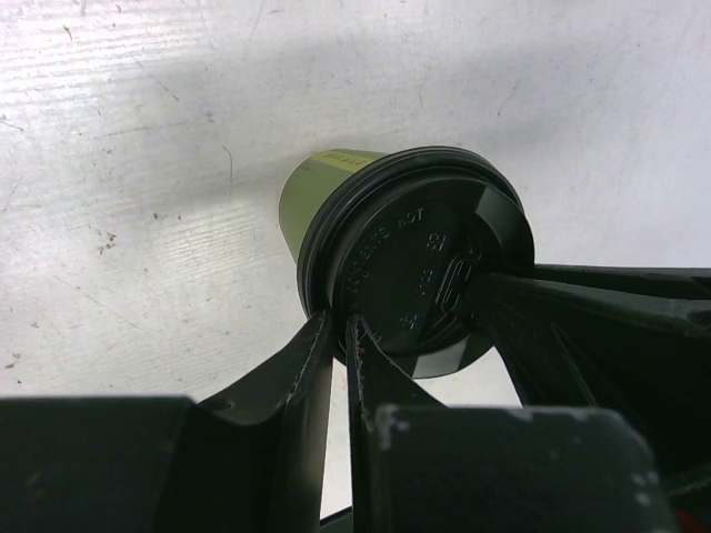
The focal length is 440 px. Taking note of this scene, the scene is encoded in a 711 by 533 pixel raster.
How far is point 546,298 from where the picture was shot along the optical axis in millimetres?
129

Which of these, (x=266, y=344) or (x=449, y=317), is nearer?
(x=449, y=317)

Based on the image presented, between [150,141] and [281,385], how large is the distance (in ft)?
0.563

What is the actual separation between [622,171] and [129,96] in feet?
1.106

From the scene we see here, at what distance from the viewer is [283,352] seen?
0.105 metres

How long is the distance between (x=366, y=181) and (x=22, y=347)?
0.204 metres

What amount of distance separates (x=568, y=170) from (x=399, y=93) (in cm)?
14.8

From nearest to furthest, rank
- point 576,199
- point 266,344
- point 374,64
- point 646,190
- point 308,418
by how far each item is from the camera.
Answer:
point 308,418 → point 374,64 → point 266,344 → point 576,199 → point 646,190

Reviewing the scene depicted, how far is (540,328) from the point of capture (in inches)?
5.29

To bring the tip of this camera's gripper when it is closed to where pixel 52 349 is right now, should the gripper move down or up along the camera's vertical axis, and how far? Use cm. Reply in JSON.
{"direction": "down", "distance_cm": 2.4}

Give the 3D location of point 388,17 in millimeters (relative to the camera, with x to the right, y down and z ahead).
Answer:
(18, -133, 227)

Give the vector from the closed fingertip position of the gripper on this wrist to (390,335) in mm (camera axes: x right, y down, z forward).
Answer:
(18, 6, 6)

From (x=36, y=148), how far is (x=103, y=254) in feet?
0.184

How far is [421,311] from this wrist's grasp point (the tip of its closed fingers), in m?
0.030

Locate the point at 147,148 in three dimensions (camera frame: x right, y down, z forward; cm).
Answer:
(-9.9, -5.9, 20.9)

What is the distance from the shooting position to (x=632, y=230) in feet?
1.190

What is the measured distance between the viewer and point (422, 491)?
0.098ft

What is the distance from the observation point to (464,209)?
0.143 meters

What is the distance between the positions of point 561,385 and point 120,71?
21.7 cm

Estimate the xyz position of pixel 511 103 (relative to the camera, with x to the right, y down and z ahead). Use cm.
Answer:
(10.0, -10.6, 27.4)

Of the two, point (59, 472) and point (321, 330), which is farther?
point (321, 330)

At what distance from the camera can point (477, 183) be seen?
0.459 feet

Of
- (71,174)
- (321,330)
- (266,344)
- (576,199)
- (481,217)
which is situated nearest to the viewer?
(321,330)

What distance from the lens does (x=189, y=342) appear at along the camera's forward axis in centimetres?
25.5

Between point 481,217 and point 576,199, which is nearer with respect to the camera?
point 481,217

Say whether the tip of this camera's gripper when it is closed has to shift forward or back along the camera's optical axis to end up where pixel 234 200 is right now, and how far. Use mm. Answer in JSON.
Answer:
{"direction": "forward", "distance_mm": 85}

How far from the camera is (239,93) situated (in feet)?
0.705
